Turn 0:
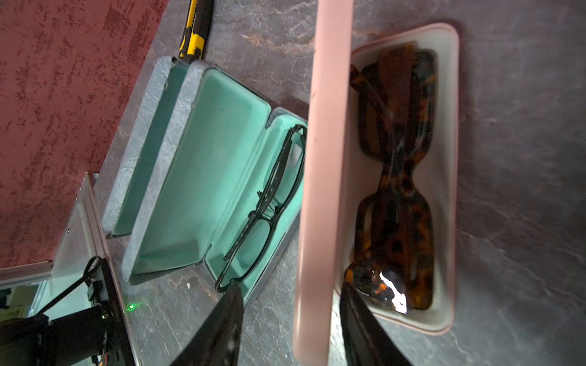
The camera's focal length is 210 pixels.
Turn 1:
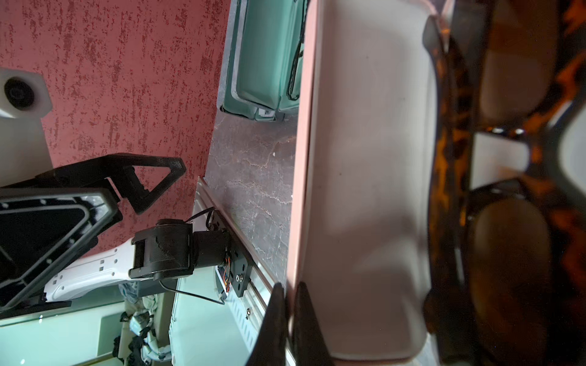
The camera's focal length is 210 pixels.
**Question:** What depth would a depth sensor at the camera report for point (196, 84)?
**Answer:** approximately 0.589 m

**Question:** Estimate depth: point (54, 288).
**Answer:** approximately 0.328 m

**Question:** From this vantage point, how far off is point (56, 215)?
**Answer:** approximately 0.125 m

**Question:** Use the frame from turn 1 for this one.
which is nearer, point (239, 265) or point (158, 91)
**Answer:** point (239, 265)

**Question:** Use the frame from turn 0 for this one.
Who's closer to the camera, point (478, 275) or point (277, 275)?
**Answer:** point (478, 275)

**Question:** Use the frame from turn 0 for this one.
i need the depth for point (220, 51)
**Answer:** approximately 0.251 m

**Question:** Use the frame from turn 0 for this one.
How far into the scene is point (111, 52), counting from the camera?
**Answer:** approximately 0.380 m

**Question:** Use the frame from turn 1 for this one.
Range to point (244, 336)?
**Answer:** approximately 0.337 m

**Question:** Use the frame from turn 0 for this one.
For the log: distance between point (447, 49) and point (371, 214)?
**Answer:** approximately 0.108 m

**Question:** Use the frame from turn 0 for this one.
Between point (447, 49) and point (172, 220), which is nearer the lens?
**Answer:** point (447, 49)

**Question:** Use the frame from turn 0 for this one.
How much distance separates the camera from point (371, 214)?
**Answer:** approximately 0.134 m

